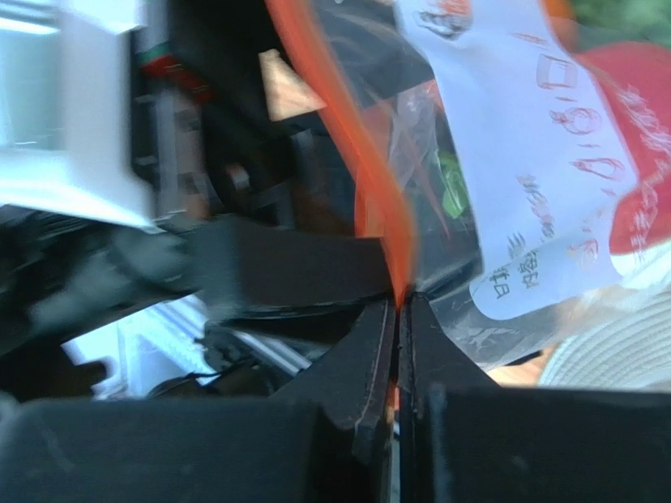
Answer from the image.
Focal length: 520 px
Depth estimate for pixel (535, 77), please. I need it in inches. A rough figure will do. Approximately 6 inches.
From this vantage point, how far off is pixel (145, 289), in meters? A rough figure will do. About 0.18 meters.
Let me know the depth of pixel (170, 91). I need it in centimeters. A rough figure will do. Its depth is about 14 centimeters.
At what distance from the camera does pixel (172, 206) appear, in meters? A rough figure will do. I'd estimate 0.13 meters.
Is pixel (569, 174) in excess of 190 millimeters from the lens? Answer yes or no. no
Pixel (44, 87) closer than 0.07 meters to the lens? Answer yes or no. no
